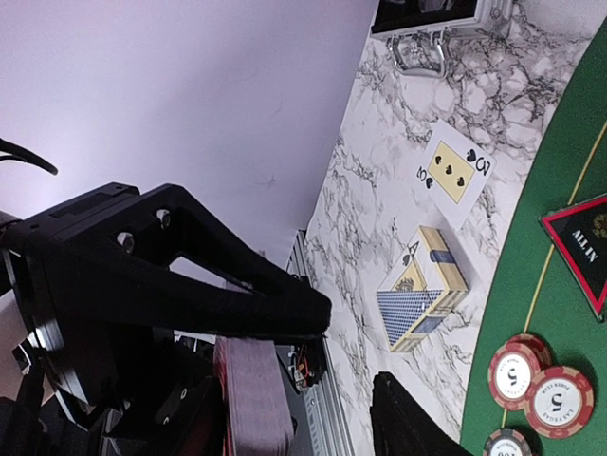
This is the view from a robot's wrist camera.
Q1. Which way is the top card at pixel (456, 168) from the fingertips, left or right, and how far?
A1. right by 12.8 cm

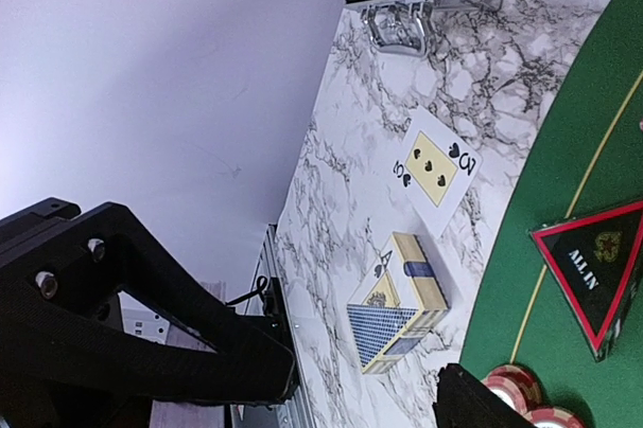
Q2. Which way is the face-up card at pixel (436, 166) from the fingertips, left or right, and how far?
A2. right by 9.3 cm

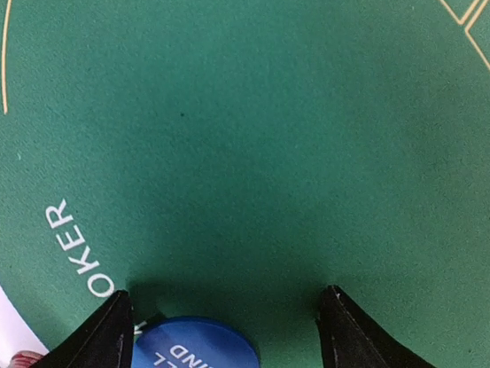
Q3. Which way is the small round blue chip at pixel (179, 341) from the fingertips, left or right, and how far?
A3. left by 1.7 cm

